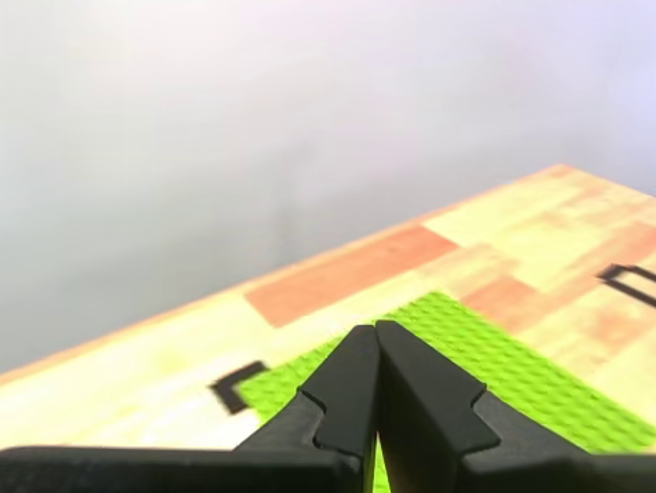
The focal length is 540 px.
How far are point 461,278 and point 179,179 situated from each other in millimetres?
667

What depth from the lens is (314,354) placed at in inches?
20.25

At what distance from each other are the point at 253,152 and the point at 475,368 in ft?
2.61

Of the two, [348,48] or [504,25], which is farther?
[504,25]

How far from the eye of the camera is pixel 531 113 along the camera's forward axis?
165.7 centimetres

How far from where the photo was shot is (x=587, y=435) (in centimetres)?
42.8

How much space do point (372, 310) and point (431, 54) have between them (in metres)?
0.96

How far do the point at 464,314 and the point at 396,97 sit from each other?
2.911 feet

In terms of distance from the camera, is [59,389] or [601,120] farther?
[601,120]

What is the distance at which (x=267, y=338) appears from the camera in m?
0.54

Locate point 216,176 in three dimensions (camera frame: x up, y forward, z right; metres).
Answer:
(0.146, 1.136, -0.234)

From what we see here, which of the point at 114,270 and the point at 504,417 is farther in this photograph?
the point at 114,270

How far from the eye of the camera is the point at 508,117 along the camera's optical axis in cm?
160.7

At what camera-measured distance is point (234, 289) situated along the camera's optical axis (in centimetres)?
60.9

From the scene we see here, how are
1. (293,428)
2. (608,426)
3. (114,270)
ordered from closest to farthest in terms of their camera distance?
1. (293,428)
2. (608,426)
3. (114,270)

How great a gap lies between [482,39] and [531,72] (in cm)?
25.0

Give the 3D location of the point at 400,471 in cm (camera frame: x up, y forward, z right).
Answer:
(-3.5, 8.3, 1.1)

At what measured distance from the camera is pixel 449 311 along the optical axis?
57.3 centimetres

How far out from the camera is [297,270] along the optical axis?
0.65 metres

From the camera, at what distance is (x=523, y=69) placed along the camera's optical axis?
1.55m

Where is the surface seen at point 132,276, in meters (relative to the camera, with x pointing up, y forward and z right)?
(-0.061, 1.109, -0.402)

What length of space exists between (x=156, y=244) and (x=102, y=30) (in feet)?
1.37

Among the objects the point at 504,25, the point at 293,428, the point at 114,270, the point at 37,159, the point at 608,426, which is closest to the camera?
the point at 293,428
